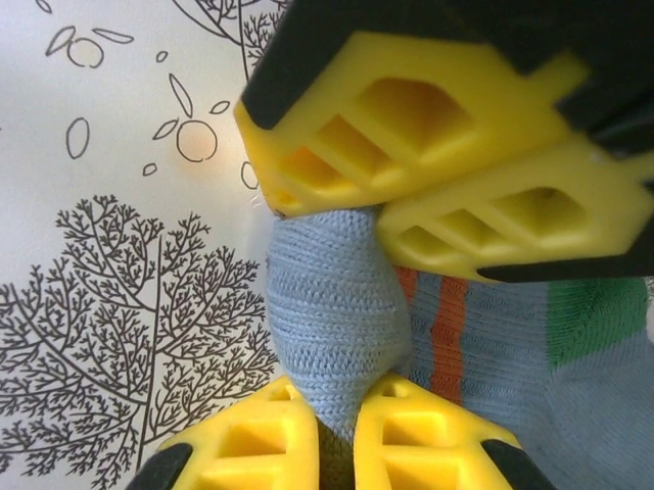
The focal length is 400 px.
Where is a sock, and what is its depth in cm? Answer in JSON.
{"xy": [337, 303], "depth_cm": 7.3}
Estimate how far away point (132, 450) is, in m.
0.084
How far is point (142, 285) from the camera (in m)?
0.084
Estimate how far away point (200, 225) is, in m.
0.089
